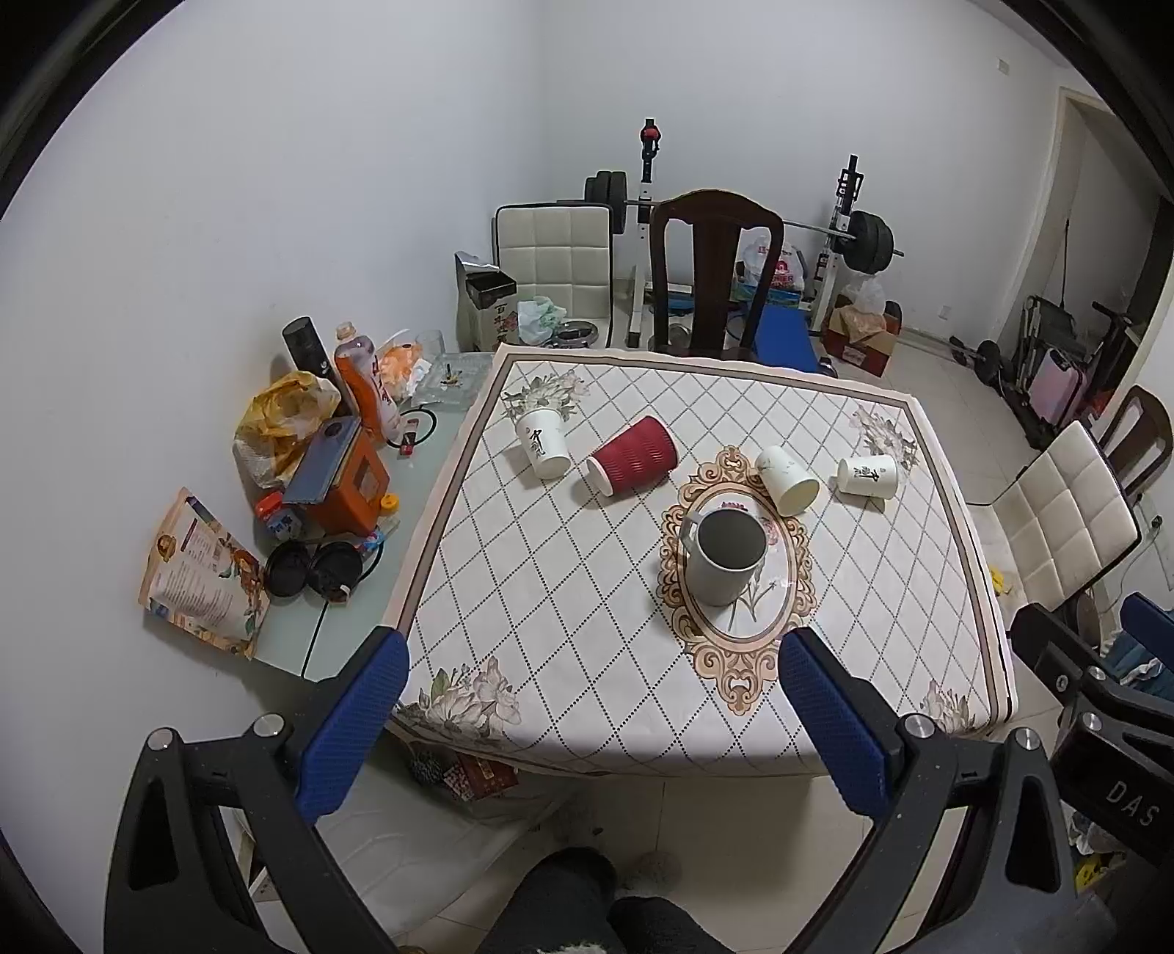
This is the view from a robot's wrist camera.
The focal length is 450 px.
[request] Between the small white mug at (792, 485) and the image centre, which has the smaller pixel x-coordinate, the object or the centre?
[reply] the centre
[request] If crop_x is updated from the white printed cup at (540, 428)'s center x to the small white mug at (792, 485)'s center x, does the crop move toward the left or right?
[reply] right
